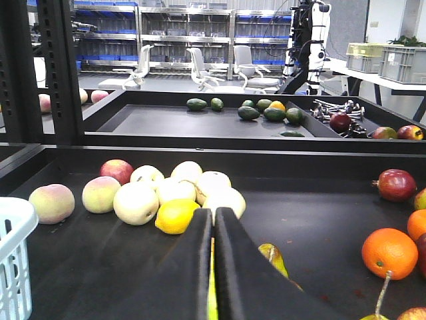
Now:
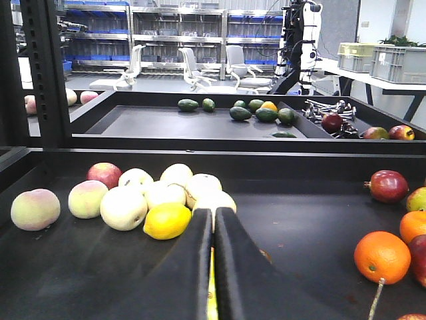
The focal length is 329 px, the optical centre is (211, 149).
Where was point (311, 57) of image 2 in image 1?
[320, 57]
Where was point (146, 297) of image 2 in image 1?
on the gripper
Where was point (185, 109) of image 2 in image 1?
[194, 108]
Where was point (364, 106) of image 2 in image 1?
[372, 106]
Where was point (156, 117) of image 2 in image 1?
[165, 116]
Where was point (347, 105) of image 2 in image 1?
[356, 105]
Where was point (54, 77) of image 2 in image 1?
[69, 76]
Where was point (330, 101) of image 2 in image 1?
[338, 101]
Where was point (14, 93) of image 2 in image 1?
[30, 92]
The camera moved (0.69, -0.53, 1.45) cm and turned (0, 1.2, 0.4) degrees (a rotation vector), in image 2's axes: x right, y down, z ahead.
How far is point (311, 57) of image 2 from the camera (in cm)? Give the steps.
Match in image 1: (320, 57)
Lens distortion: small
With the camera's turn undone = (320, 57) rotated by (0, -1.2, -0.4) degrees = (312, 57)
Disparity in x = 312 − 311 = 1 px, too small to triangulate
Depth ≈ 228.4 cm
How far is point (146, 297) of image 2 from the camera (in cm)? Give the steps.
Match in image 1: it moves with the camera, so can't triangulate
Depth ≈ 6.5 cm
